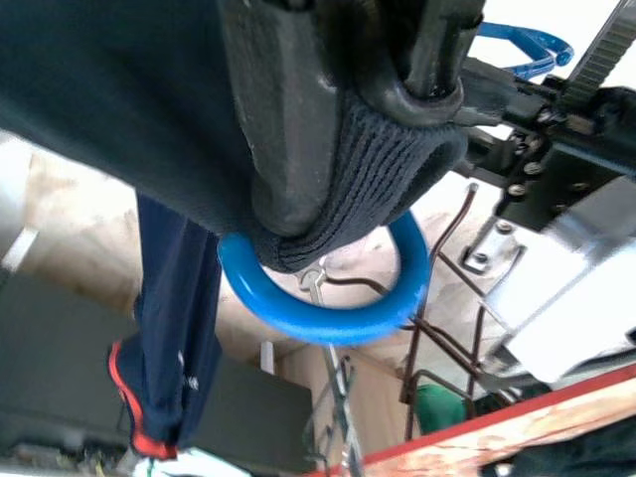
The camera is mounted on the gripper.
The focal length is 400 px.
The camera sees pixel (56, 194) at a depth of one hundred four centimetres.
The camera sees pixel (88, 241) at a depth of one hundred sixteen centimetres.
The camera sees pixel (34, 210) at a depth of one hundred seven centimetres.
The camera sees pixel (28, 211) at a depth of one hundred seven centimetres.
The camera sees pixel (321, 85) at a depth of seven centimetres.
